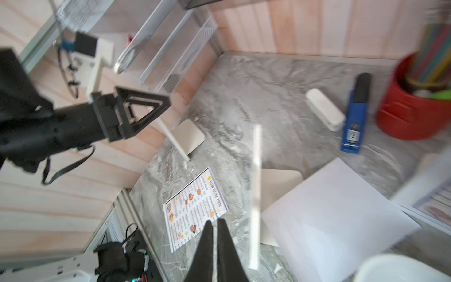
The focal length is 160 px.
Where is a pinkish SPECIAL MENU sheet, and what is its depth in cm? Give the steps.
Pixel: (198, 205)
Edges: (166, 230), (218, 188)
Size in pixels = √((218 - 166)² + (230 - 188)²) = 67 px
True size ≈ 20.9 cm
Distance from the camera = focal length × true size / size in pixels = 160 × 20.9 / 67 = 49.9 cm
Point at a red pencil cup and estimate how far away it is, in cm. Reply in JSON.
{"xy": [397, 118], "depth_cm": 27.4}
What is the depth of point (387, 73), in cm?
35.2
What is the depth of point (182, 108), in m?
0.725
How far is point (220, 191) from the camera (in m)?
0.450
